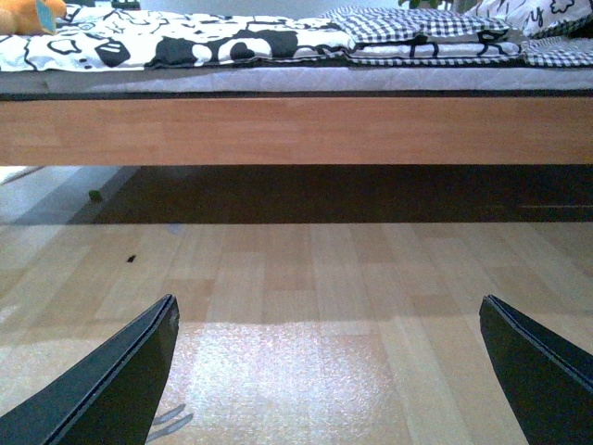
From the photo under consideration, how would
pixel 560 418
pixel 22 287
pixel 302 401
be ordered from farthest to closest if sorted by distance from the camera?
pixel 22 287
pixel 302 401
pixel 560 418

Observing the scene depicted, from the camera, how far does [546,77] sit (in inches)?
34.25

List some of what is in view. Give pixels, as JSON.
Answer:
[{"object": "toy", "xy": [27, 14]}]

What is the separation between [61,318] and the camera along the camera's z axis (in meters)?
0.825

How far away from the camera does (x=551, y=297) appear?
887 mm

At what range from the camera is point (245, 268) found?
38.66 inches

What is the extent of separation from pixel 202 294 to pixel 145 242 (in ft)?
0.982

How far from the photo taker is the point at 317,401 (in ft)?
2.140

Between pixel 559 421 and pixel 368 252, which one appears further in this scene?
pixel 368 252

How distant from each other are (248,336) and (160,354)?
2.404ft

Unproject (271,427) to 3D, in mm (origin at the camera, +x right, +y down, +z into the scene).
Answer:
(-41, 334, 608)

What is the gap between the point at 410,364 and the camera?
721mm

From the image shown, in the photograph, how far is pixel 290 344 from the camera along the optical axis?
772 millimetres

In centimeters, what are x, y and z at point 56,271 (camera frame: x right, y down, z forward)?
(-63.1, 11.7, 96.0)

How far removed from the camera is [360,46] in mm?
875

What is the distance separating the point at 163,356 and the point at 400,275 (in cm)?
92.5

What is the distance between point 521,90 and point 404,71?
293mm
